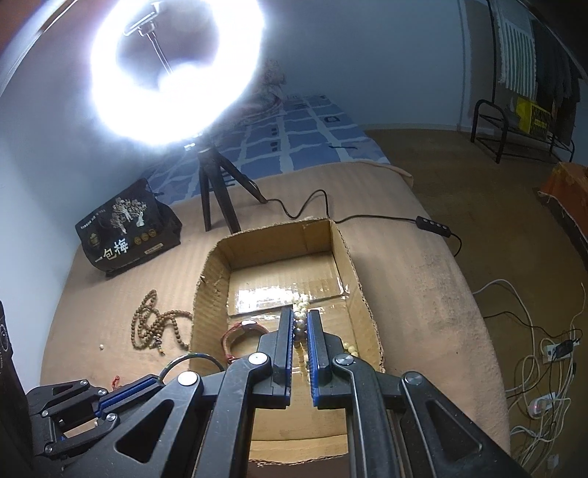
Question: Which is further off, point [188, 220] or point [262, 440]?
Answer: point [188, 220]

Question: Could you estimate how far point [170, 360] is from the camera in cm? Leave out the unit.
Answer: 25.7

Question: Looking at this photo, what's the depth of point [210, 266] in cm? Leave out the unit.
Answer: 28.1

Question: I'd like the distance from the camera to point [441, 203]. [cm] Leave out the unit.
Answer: 84.1

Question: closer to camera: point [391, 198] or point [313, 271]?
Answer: point [313, 271]

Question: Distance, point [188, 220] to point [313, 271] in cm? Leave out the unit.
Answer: 32.5

